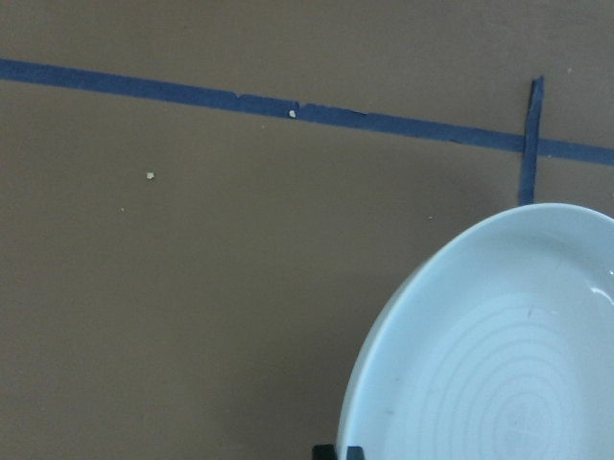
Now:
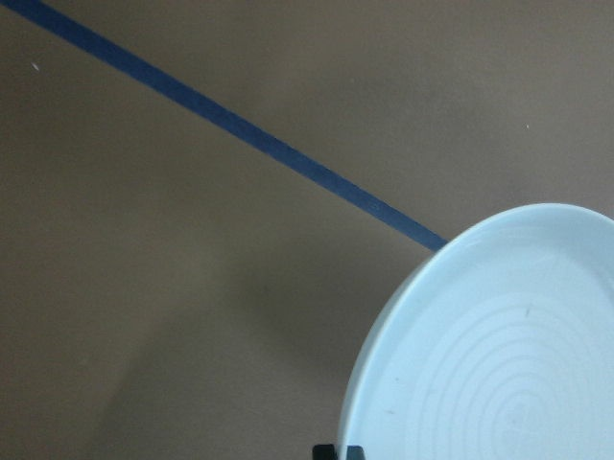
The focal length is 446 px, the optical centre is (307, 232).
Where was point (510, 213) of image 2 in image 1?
moved
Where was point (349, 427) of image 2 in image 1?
moved
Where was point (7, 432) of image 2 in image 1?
out of view
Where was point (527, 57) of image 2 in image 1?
out of view
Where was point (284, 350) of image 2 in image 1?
out of view
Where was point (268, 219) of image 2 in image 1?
out of view
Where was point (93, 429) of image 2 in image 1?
out of view
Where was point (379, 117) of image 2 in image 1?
out of view
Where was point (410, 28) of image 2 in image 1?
out of view
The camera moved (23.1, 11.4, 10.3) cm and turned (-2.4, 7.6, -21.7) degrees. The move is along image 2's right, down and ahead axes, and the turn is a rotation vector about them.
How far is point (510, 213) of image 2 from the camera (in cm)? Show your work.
In image 1: it moved, so can't triangulate
Depth by eye ≈ 17.4 cm
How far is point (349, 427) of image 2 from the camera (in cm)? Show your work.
In image 1: it moved, so can't triangulate
Depth by eye ≈ 16.3 cm
